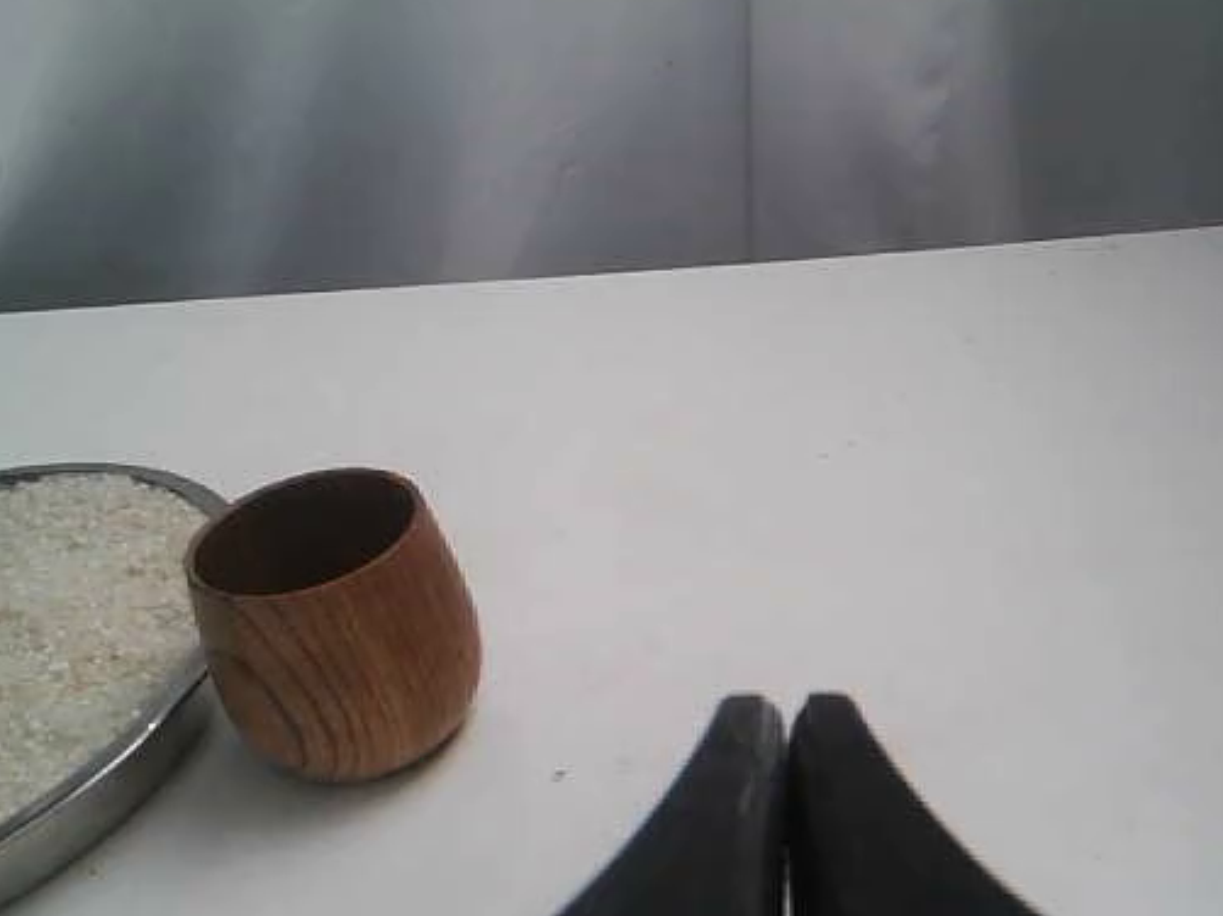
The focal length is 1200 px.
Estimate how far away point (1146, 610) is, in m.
0.414
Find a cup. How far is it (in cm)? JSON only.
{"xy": [334, 627], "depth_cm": 32.9}
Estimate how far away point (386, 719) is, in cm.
34.8
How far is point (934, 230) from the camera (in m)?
0.825
